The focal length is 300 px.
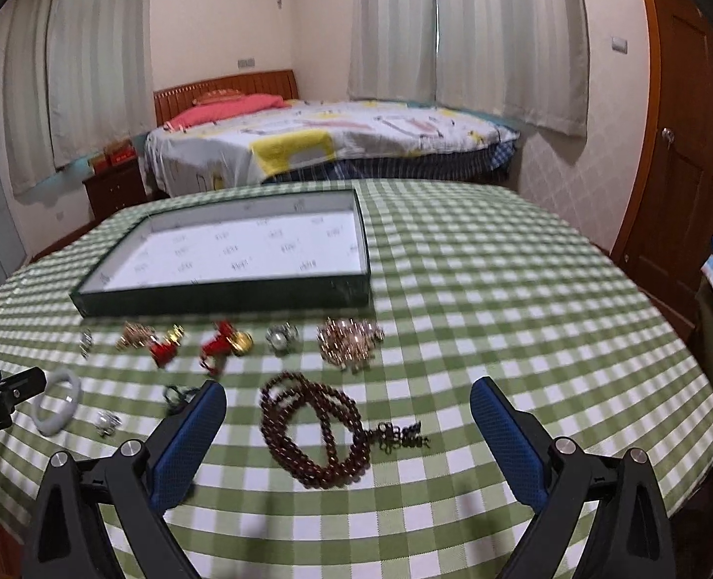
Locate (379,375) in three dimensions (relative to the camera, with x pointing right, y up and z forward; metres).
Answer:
(0.016, -0.059, 0.203)

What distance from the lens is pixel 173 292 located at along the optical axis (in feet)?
0.764

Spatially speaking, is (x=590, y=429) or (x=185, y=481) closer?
(x=185, y=481)

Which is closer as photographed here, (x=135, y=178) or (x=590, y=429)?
(x=590, y=429)

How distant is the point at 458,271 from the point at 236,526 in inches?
11.42

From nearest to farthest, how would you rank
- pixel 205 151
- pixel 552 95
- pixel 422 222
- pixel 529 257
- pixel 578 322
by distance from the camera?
pixel 578 322 < pixel 529 257 < pixel 422 222 < pixel 205 151 < pixel 552 95

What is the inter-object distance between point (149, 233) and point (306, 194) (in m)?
0.264

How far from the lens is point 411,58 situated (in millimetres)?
1488

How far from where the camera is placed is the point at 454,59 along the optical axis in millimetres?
1337

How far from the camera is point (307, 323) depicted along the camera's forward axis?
24.5cm

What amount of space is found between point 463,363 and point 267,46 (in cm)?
324.0

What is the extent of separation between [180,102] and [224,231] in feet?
8.054

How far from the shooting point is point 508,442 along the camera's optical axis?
0.080m

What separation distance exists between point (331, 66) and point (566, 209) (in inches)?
85.16

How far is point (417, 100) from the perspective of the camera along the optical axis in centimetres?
163.1

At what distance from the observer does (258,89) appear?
2.288 m

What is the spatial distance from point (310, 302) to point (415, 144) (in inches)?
33.94

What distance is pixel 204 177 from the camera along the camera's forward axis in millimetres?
858

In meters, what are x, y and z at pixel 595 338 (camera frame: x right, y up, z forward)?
(0.228, -0.044, 0.219)

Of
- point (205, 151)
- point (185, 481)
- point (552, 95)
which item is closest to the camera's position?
point (185, 481)

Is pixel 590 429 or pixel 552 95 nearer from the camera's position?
pixel 590 429

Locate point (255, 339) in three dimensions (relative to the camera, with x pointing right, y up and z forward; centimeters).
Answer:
(-8.0, -3.9, 23.0)

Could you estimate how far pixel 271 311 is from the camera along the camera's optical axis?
0.255 meters
